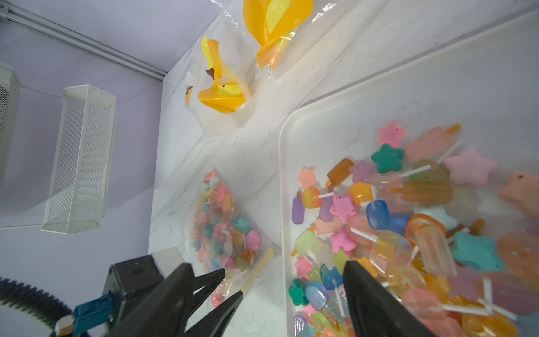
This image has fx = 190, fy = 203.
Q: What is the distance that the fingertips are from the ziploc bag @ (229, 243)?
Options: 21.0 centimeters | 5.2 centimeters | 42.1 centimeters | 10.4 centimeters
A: 21.0 centimeters
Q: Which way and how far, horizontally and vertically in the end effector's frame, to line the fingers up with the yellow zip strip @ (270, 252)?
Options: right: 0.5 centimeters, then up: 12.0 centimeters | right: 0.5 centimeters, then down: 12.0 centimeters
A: right: 0.5 centimeters, then down: 12.0 centimeters
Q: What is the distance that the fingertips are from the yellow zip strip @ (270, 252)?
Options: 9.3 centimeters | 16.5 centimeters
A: 16.5 centimeters
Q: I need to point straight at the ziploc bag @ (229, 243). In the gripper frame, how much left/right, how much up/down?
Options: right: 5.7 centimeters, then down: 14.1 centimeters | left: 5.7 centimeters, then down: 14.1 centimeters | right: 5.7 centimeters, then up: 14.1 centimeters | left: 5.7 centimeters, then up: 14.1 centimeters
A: left: 5.7 centimeters, then down: 14.1 centimeters
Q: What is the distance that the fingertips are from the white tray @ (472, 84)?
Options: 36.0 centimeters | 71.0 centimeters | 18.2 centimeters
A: 18.2 centimeters
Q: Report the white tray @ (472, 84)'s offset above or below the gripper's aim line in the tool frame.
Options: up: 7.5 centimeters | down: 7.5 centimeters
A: up: 7.5 centimeters
